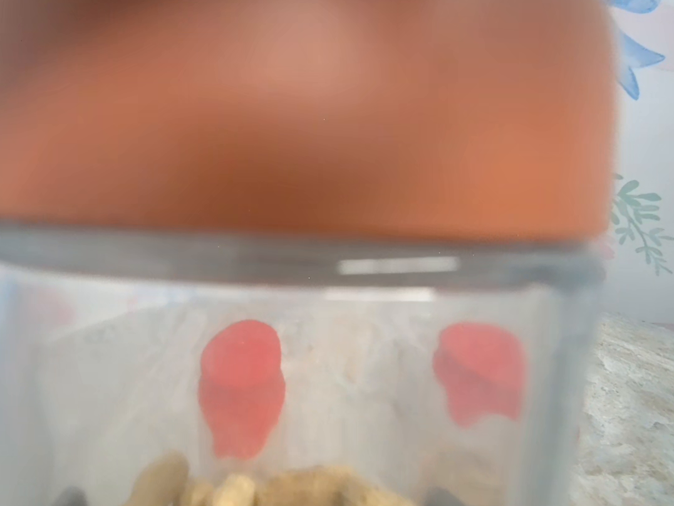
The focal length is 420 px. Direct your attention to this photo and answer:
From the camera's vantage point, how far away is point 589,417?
18.32 inches

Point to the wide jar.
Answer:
(262, 300)

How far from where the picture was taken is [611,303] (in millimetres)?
707

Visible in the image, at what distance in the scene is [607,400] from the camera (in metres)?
0.490

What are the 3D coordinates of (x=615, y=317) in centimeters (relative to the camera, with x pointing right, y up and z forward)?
(34.9, -8.0, 63.2)

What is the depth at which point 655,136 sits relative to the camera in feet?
2.051

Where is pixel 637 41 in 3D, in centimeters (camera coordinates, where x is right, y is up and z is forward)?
(35.4, 24.1, 61.1)

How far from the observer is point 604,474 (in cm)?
40.7

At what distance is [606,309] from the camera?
0.714m

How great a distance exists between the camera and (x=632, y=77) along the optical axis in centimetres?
62.4

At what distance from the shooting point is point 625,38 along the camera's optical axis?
0.617m
